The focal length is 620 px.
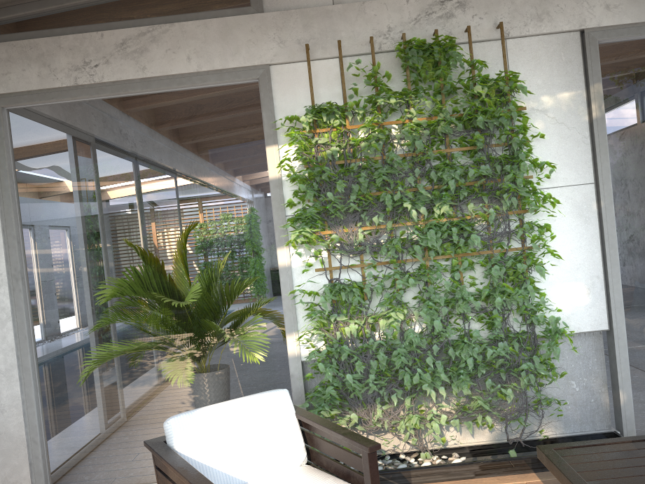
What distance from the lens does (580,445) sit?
2.92 meters

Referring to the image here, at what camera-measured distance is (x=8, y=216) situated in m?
4.02

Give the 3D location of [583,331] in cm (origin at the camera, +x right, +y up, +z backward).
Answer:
(167, -57, -395)

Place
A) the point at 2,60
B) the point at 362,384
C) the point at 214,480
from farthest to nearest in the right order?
the point at 2,60
the point at 362,384
the point at 214,480

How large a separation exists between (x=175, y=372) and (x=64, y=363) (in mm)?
727

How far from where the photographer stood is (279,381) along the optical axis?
4.02 metres

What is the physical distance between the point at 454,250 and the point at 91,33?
267cm

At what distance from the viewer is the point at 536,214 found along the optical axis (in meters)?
3.95

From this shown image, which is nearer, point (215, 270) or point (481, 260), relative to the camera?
point (481, 260)

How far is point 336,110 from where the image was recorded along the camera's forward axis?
3785 mm

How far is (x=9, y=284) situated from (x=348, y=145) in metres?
2.35

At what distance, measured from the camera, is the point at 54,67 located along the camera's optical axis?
13.1 feet

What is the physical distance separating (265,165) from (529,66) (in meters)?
1.79

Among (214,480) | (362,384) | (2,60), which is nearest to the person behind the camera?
(214,480)

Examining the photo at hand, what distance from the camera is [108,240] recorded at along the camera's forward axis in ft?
13.3

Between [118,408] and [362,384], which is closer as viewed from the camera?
[362,384]

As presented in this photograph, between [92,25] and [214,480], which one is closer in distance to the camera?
[214,480]

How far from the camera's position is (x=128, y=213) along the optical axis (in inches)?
159

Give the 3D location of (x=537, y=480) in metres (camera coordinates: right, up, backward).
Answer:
(1.24, -1.37, -3.55)

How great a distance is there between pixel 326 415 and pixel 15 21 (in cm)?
320

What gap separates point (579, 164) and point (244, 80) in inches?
86.5

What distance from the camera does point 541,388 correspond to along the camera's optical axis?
4024 mm

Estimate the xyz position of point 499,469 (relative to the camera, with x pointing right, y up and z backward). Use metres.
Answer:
(1.05, -1.35, -3.65)
